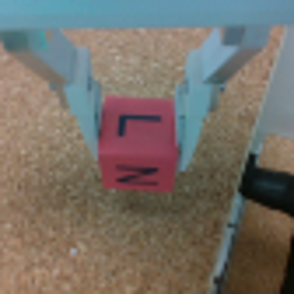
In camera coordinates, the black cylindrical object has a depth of 0.297 m.
